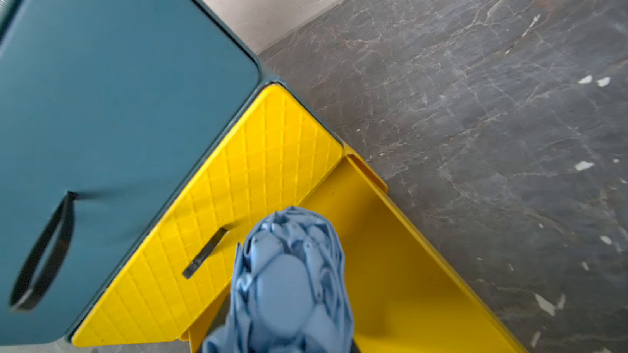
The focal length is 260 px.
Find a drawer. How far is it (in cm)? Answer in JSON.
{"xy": [276, 153], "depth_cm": 13.8}
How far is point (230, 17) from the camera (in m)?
0.453
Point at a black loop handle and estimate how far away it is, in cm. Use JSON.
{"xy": [36, 290], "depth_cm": 8.2}
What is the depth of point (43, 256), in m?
0.103
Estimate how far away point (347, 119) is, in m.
0.273
